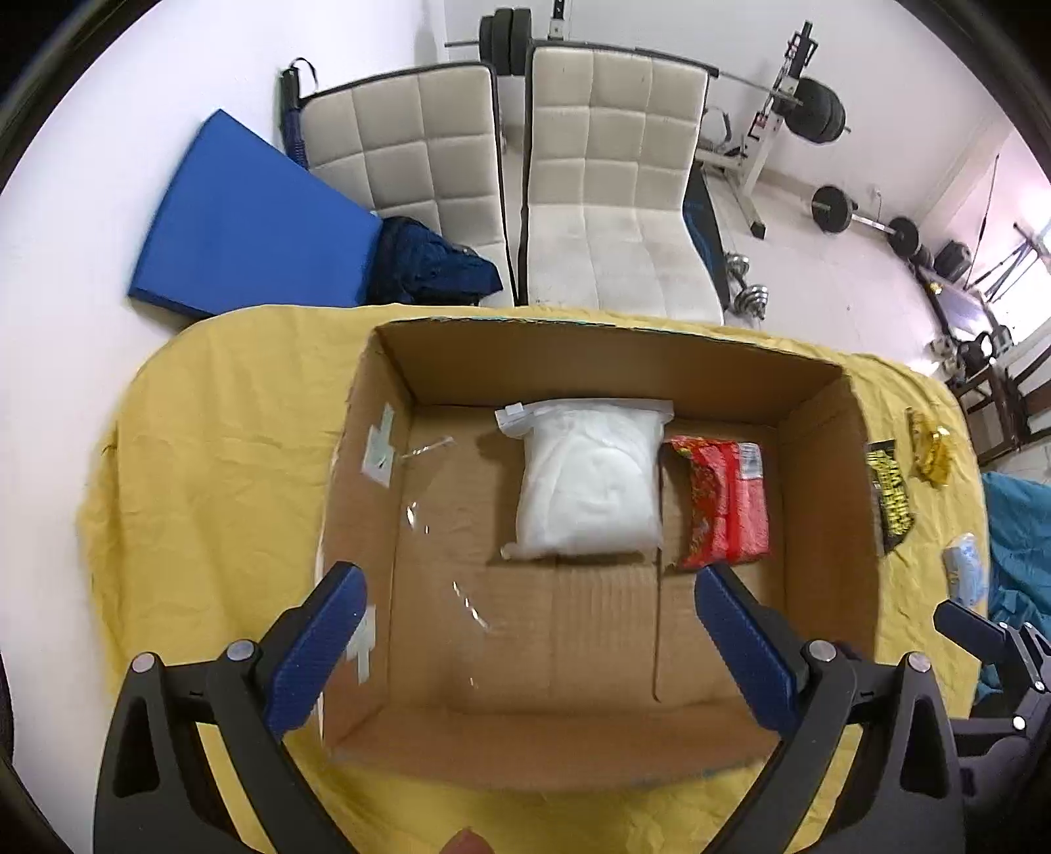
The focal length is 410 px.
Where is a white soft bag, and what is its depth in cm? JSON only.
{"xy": [587, 481], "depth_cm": 25.5}
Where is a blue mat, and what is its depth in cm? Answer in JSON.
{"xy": [242, 222], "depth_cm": 39.3}
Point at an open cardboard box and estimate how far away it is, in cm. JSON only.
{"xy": [821, 500], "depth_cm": 25.3}
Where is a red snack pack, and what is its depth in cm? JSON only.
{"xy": [722, 502], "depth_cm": 26.7}
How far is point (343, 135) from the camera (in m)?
0.525
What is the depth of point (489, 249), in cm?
79.7
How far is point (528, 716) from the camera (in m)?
0.247
